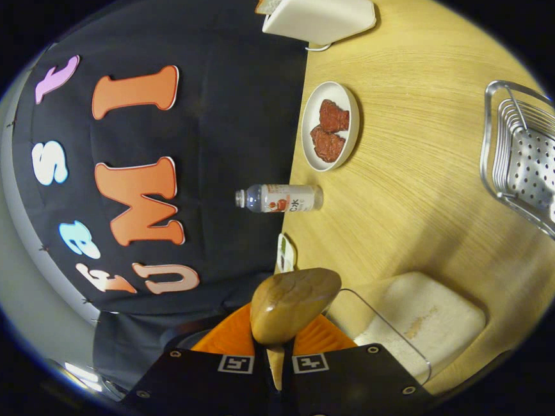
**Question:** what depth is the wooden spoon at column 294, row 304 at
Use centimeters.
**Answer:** That's 7.6 cm.

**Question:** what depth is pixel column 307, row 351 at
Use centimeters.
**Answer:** That's 7.6 cm.

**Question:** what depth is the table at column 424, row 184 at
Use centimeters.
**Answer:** That's 20.5 cm.

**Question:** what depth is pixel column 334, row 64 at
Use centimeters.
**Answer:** That's 34.0 cm.

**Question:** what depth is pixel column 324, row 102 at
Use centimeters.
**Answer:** That's 37.8 cm.

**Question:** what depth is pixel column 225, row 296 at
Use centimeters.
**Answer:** That's 101.3 cm.

